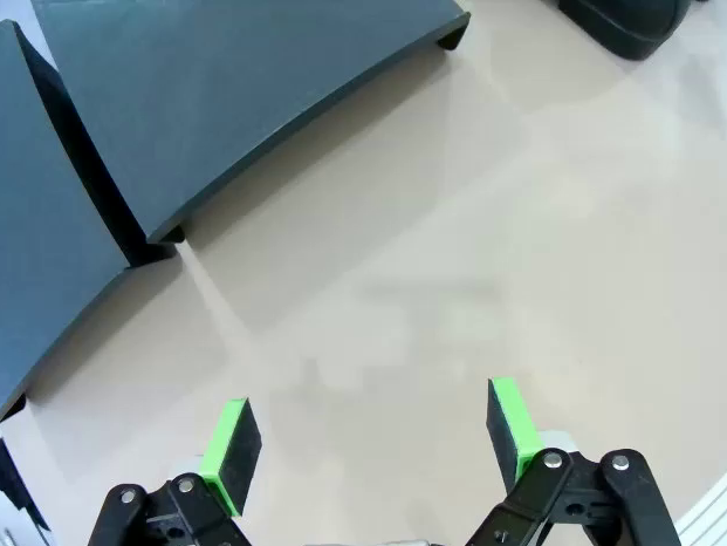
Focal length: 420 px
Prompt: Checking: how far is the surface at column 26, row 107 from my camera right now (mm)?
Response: About 203 mm

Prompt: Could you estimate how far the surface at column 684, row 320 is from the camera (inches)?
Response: About 8.5 in

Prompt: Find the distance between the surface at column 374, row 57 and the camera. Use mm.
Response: About 199 mm

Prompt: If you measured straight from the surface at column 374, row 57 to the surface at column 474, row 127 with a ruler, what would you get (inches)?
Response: About 3.4 in

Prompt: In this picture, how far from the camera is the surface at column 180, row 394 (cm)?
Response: About 26.5 cm

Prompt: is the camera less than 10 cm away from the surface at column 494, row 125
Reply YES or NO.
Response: NO

